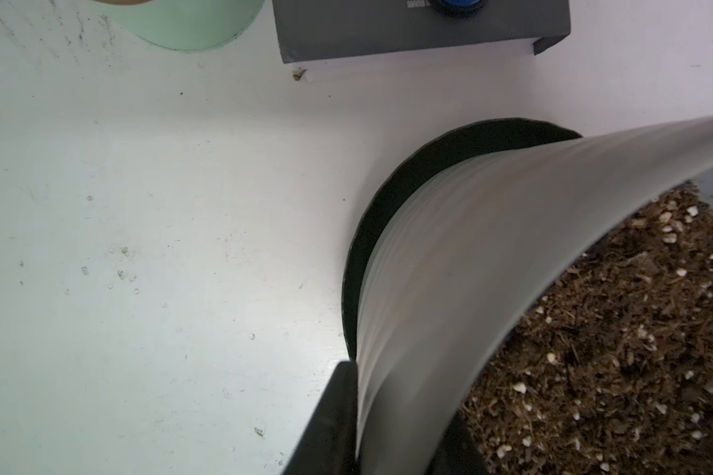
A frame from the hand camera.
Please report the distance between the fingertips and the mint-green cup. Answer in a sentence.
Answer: The distance from the fingertips to the mint-green cup is 0.188m.
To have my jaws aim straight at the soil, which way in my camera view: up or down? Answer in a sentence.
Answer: To be aimed dead at the soil, I should move in my camera view down.
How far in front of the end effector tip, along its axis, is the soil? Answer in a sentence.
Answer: To be level with the soil, the gripper must still advance 0.037m.
